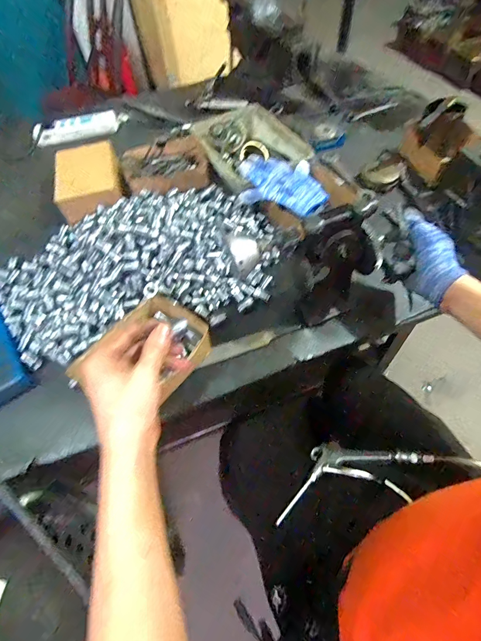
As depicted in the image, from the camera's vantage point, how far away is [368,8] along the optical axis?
1.097 m

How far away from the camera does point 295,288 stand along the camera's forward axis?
0.527 m

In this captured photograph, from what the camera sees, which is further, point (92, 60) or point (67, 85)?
point (67, 85)

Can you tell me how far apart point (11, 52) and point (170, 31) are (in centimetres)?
86.0

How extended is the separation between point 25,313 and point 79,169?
0.354m

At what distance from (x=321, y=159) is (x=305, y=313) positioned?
42.7 cm

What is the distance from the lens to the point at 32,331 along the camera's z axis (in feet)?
1.708

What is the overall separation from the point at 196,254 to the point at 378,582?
0.472m

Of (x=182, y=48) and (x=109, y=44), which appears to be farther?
(x=182, y=48)

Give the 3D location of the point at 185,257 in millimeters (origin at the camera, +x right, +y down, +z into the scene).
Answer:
(-90, -103, 539)

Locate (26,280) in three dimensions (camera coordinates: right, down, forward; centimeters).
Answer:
(-37.6, -7.0, 57.9)

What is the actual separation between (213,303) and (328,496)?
13.75 inches

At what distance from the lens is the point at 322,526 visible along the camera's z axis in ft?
1.605

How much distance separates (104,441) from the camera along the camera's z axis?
0.268 m

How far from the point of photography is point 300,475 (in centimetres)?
55.8

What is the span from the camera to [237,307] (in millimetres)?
531

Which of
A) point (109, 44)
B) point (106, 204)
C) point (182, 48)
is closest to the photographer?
point (106, 204)

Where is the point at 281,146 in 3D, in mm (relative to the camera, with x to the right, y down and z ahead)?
(90, -387, 735)

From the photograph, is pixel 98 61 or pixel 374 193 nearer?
pixel 374 193

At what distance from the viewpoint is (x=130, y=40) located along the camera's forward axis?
1.888 meters

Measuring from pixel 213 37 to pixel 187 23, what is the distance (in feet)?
0.502

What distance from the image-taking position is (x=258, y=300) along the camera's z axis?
531 mm

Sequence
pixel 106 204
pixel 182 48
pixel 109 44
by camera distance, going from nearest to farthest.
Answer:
pixel 106 204 < pixel 109 44 < pixel 182 48
